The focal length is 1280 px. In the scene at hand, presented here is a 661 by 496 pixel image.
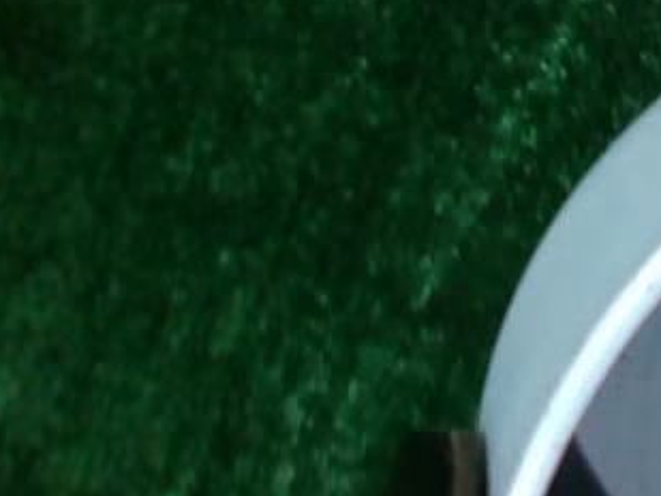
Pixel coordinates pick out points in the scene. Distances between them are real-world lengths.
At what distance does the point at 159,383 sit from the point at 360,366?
0.029 metres

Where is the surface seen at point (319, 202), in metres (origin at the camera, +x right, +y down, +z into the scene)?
(-0.001, -0.006, 0.174)

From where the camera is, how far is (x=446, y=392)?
0.583 ft

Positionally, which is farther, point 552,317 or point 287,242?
point 287,242

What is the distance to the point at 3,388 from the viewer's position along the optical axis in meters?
0.188

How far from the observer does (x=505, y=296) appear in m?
0.173

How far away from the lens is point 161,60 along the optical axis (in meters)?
0.173

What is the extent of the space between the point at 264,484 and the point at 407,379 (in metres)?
0.026

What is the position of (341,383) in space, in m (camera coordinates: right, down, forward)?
(0.002, 0.019, 0.180)

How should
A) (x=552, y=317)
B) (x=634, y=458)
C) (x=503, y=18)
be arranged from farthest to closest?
1. (x=503, y=18)
2. (x=634, y=458)
3. (x=552, y=317)

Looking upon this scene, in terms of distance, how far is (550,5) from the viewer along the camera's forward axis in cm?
16.2

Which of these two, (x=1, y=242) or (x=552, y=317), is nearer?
(x=552, y=317)

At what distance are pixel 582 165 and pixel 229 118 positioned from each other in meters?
0.047

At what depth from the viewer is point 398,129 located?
0.557 ft

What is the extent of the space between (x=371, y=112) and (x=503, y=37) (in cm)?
2.0

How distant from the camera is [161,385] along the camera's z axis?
18.4 cm

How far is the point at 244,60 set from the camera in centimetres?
17.1

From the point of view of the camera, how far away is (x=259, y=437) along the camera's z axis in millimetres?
184

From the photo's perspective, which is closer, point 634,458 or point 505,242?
point 634,458

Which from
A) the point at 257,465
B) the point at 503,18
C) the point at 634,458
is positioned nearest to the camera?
the point at 634,458

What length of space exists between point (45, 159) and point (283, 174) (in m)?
0.033

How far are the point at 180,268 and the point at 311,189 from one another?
22 mm

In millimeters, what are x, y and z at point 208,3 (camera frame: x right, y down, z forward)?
(-16, -32, 170)
